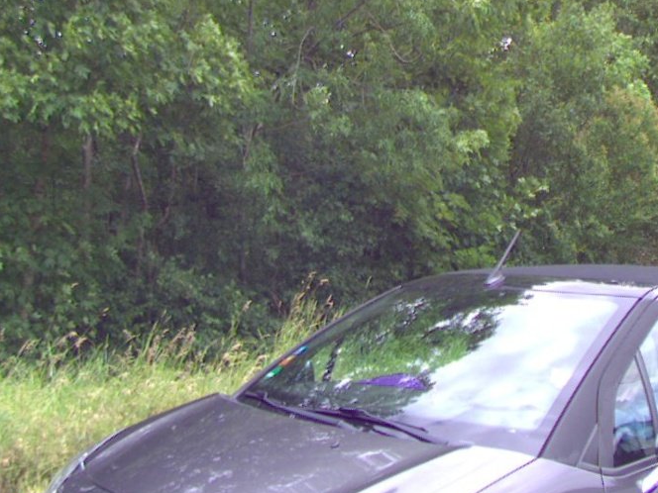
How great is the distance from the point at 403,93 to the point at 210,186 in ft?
11.2

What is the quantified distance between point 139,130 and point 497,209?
8.29 metres

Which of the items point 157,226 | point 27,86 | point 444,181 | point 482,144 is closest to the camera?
point 27,86

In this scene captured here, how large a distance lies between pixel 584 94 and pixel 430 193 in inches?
210

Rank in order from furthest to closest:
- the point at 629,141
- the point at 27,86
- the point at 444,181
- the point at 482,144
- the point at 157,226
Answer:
the point at 629,141, the point at 444,181, the point at 157,226, the point at 482,144, the point at 27,86

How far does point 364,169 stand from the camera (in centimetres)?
1308

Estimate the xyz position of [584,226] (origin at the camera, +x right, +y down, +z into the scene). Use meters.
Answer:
(4.42, -0.35, 17.25)

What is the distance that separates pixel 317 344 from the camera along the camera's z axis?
377 centimetres

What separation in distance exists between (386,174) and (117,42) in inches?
205

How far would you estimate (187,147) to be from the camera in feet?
41.8

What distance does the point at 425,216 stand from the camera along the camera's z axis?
15263 millimetres

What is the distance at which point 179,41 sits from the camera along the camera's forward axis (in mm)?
11217

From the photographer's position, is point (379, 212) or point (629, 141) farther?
point (629, 141)

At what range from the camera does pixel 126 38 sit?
10.0 m

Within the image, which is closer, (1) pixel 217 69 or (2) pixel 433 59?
(1) pixel 217 69

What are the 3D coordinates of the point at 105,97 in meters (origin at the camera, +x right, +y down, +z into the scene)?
(-2.38, -1.53, 10.38)

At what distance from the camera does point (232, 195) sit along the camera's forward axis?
525 inches

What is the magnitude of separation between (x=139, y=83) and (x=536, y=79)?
8292 mm

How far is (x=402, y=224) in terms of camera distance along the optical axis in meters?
14.8

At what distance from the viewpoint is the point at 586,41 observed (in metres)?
17.2

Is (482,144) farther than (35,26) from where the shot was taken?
Yes

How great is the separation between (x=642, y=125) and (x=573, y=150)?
126cm

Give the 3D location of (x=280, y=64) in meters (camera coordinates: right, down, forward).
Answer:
(-0.73, -2.62, 14.71)
